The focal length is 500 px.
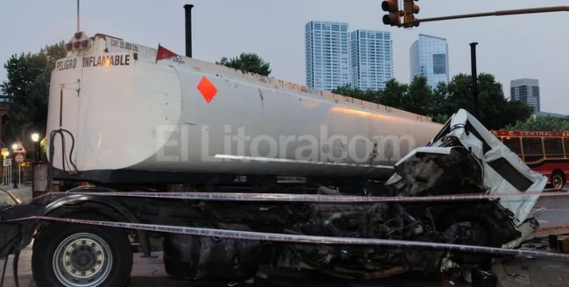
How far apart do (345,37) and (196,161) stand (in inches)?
1483

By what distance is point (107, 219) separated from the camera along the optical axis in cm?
546

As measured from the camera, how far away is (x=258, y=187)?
23.0 ft

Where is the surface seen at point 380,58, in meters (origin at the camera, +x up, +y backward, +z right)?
(8.49, -50.56, 9.61)

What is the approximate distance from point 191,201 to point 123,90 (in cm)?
151

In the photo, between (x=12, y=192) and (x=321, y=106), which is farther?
(x=12, y=192)

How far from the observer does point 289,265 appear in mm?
6051

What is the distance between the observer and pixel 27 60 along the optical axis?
1668 inches

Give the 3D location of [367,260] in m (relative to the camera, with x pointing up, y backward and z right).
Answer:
(-1.43, -6.17, 1.01)

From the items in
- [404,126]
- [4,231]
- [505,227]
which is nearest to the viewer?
[4,231]

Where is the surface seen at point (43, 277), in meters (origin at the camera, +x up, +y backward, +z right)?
(-1.39, -5.23, -2.50)

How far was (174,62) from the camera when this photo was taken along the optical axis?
6.00 m

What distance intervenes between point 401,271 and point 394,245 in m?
0.72

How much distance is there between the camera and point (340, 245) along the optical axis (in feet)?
19.6

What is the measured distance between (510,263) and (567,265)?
84 cm

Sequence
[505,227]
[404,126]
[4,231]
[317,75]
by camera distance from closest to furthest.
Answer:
[4,231] → [505,227] → [404,126] → [317,75]

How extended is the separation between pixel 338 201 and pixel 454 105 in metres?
39.4

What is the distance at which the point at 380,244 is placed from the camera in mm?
6004

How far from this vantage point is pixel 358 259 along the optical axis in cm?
618

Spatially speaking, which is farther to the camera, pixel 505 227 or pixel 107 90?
pixel 505 227

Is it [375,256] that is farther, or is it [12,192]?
[12,192]

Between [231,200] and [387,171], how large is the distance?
13.7 ft

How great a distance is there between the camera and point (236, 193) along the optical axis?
648 cm
